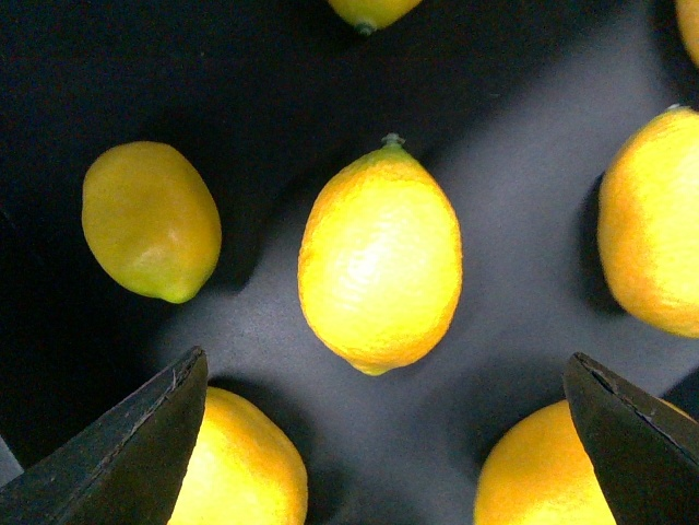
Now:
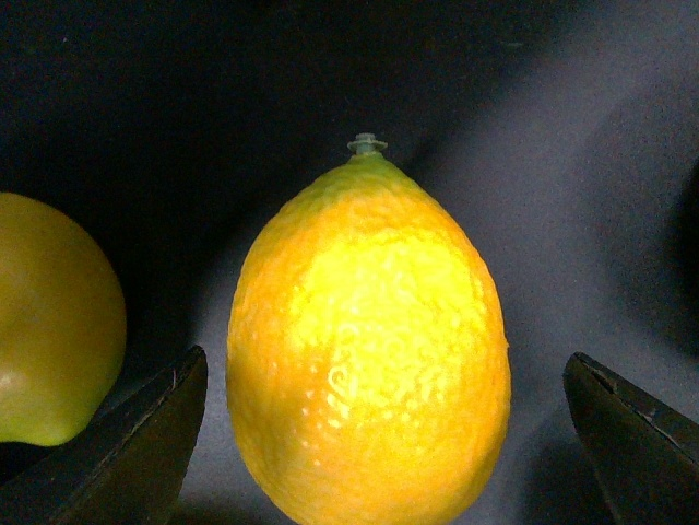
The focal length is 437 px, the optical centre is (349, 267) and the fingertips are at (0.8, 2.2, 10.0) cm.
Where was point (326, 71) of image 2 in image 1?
[370, 98]
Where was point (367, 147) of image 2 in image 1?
[393, 141]
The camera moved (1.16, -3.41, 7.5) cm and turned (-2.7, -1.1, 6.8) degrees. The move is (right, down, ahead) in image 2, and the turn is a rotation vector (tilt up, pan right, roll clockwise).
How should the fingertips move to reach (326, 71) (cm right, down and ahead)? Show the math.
In image 1: (370, 98)
Lens distortion: small
Corrected for the turn = (370, 98) rotated by (2.7, 1.1, -6.8) degrees = (357, 72)
Disparity in x = 357 − 326 = 31 px
Pixels from centre = 357 − 349 = 8 px
Depth = (focal length × move right − pixels from centre × move ahead) / disparity = (437 × 1.16 − 8 × 7.5) / 31 = (506.92 − 60) / 31 = 446.92 / 31 = 14.4 cm
Right of the camera = (x − centre x) × depth / focal length = (326 − 349) × 14.4 / 437 = -0.8 cm
Down from the camera = (y − centre y) × depth / focal length = (71 − 267) × 14.4 / 437 = -6.5 cm
From the fingertips = (right, down, depth) − fingertips = (-0.8, -6.5, 14.4) − (0.8, 2.2, 10.0) = (-1.6, -8.7, 4.4) cm
Between the fingers? no
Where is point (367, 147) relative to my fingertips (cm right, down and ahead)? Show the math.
In image 1: (393, 141)
Lens distortion: small
Corrected for the turn = (393, 141) rotated by (2.7, 1.1, -6.8) degrees = (385, 113)
Disparity in y = 113 − 147 = -34 px
Pixels from centre = 113 − 267 = -154 px
Depth = (focal length × move down − pixels from centre × move ahead) / disparity = (437 × (-3.41) − (-154) × 7.5) / (-34) = (-1490.17 − (-1155)) / (-34) = -335.17 / (-34) = 9.9 cm
Right of the camera = (x − centre x) × depth / focal length = (367 − 349) × 9.9 / 437 = 0.4 cm
Down from the camera = (y − centre y) × depth / focal length = (147 − 267) × 9.9 / 437 = -2.7 cm
From the fingertips = (right, down, depth) − fingertips = (0.4, -2.7, 9.9) − (0.8, 2.2, 10.0) = (-0.4, -4.9, -0.1) cm
Between the fingers? no
